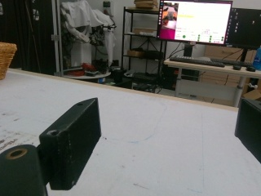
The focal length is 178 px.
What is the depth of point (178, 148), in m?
0.233
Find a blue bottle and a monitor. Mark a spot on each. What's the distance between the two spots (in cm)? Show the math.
Blue bottle: pixel (260, 57), depth ≈ 133.7 cm
Monitor: pixel (193, 20), depth ≈ 150.9 cm
Offset in the image plane ≈ 58.6 cm
Depth offset = 150.9 − 133.7 = 17.2 cm
Straight-line distance = √(offset in the image plane² + depth offset²) = √(58.6² + 17.2²) = 61.1 cm
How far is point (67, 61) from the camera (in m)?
2.814
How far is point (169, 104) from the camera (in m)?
0.387
